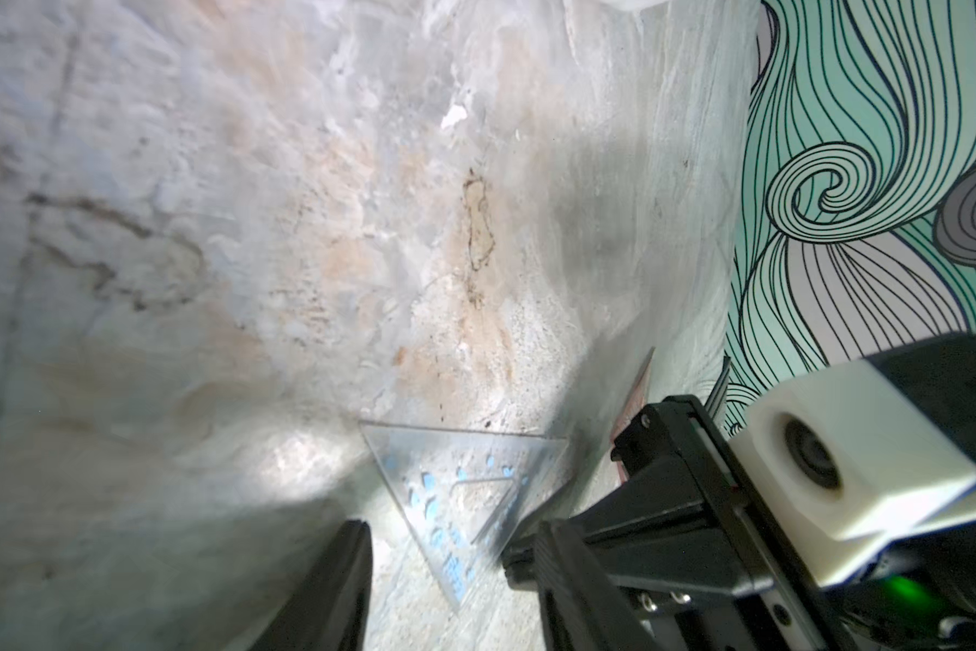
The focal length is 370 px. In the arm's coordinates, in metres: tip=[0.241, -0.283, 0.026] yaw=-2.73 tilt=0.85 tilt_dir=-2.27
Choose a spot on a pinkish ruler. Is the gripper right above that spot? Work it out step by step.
Pinkish ruler: at (636, 393)
Spot straight below the gripper: (404, 504)
Error right in the picture ≈ 0.206 m
Error up in the picture ≈ -0.013 m, after correcting for the viewing angle (in raw pixels, the point is above the landing spot)
Picture right, in the arm's axes = (cos(yaw), sin(yaw)) = (cos(-2.73), sin(-2.73)) = (-0.916, -0.400)
Picture up, in the arm's axes = (-sin(yaw), cos(yaw)) = (0.400, -0.916)
Move = error right * picture right + error up * picture up = 0.206 * (-0.916, -0.400) + (-0.013) * (0.400, -0.916) = (-0.194, -0.070) m
Target = tip + move = (0.241, -0.283) + (-0.194, -0.070) = (0.047, -0.353) m
Distance to move = sqrt((-0.194)^2 + (-0.070)^2) = 0.206 m
Lined up (within 0.02 m)? 0.206 >= 0.02, so no
